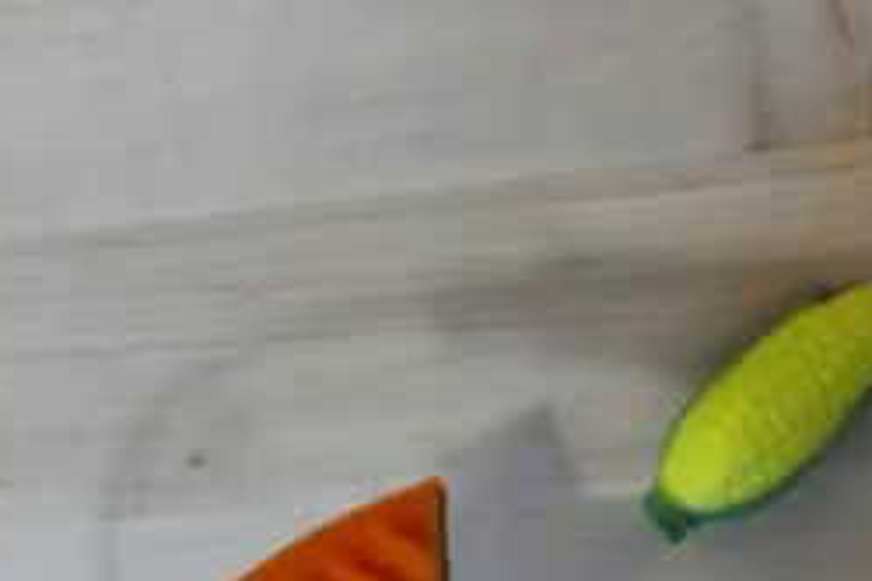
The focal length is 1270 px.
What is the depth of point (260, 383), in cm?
39.6
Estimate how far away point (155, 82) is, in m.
0.396
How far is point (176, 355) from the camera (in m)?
0.400
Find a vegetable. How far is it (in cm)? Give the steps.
Position in the image: (779, 400)
Edge pixels: (730, 358), (821, 450)
Span in the image = sqrt((821 - 730)^2 + (450 - 358)^2) = 129 px
Actual span: about 3.5 cm
Depth = focal length * actual span / span in the image = 1270 * 3.5 / 129 = 34.5 cm
